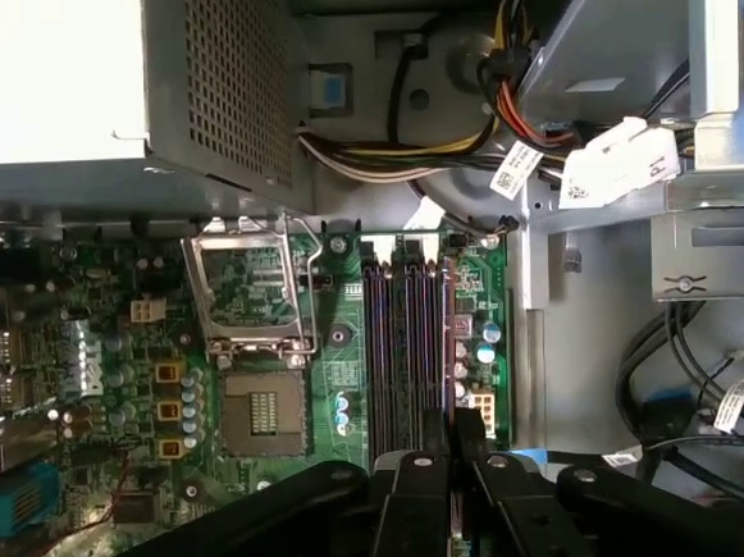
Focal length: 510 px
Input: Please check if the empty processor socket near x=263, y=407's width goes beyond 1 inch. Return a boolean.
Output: True
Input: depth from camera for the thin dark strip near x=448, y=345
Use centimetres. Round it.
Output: Roughly 24 centimetres.
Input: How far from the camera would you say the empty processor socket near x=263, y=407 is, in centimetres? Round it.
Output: Roughly 24 centimetres.
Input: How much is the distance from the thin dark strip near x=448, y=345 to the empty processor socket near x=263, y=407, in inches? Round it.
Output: Roughly 4 inches.
